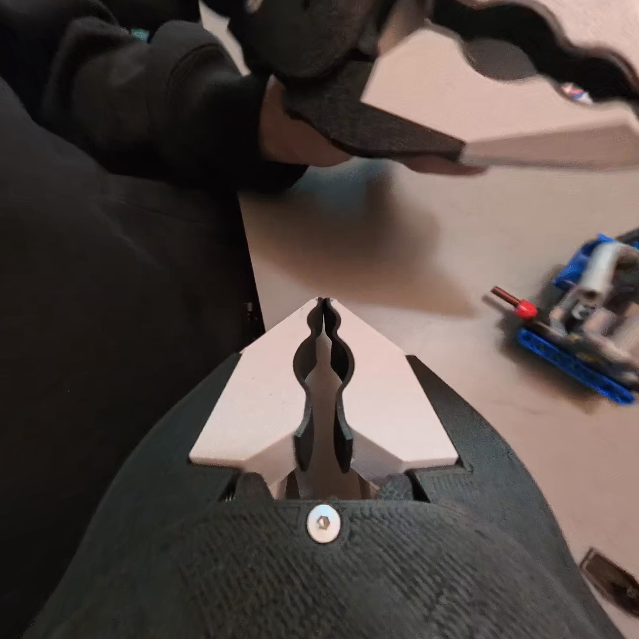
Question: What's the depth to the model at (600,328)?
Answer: approx. 126 mm

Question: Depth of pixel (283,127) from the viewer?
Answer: approx. 155 mm

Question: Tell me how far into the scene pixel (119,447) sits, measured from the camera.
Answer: approx. 138 mm

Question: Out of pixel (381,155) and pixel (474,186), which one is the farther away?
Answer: pixel (474,186)

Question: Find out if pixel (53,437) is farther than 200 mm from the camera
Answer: no

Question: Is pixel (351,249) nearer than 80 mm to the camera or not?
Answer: no

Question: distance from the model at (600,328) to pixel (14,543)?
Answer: approx. 257 mm

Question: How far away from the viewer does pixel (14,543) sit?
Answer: approx. 107 mm

